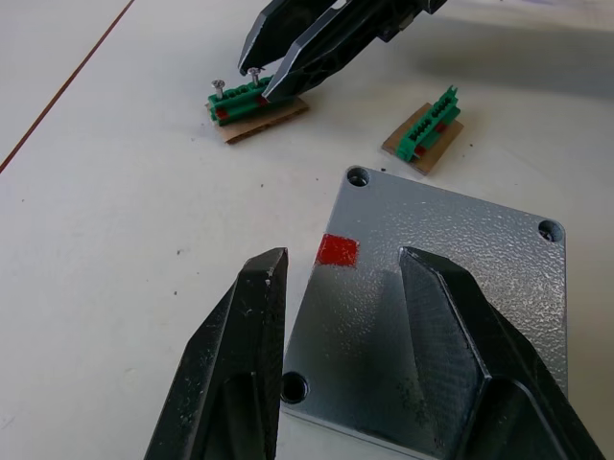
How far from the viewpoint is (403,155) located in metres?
0.195

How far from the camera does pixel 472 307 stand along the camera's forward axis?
0.069 m

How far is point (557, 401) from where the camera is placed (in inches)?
2.19

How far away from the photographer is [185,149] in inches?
7.85

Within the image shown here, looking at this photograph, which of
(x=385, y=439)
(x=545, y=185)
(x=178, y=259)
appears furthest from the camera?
(x=545, y=185)

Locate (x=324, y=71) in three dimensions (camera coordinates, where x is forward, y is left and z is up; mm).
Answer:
(193, -9, 80)

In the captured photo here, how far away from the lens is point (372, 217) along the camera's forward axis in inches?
4.69

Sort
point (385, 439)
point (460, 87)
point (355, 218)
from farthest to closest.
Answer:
point (460, 87) → point (355, 218) → point (385, 439)

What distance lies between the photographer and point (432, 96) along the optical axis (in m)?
0.226

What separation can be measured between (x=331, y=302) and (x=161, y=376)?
0.082 m

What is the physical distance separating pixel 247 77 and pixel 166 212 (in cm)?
10.0

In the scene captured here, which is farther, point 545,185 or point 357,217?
point 545,185

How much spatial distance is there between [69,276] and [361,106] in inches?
6.76

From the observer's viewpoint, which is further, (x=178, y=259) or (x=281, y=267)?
(x=178, y=259)

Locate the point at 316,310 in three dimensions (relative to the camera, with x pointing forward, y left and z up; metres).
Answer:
(0.104, -0.003, -0.023)

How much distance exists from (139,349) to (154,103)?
138mm

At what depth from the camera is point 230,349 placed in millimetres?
61

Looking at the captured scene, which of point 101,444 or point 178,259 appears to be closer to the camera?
point 101,444

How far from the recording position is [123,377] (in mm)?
143

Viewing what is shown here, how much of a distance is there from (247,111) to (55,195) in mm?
103

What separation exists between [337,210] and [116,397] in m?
0.108

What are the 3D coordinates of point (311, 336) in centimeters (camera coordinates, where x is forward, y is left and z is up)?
(10.0, -0.1, -2.9)

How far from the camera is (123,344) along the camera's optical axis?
0.149 m
